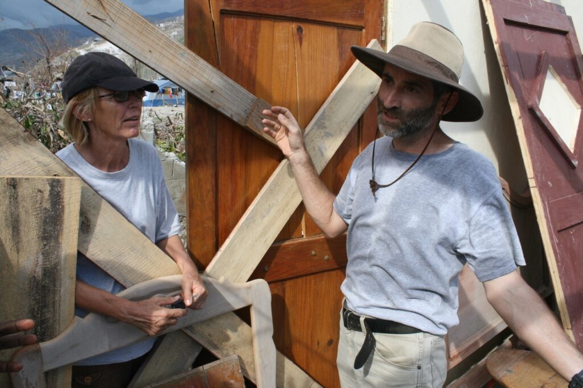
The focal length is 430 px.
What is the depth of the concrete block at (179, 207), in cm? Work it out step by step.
Opposite edges: (181, 196), (181, 215)
Real size: about 24.9 cm
Apparent size = 215 - 196 = 19 px
Distance from the camera = focal length * real size / apparent size = 430 * 24.9 / 19 = 563.5 cm
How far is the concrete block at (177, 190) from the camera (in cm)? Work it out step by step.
Opposite edges: (175, 179), (175, 198)
Real size: about 26.5 cm
Apparent size = 198 - 179 = 19 px
Distance from the camera = focal length * real size / apparent size = 430 * 26.5 / 19 = 599.7 cm
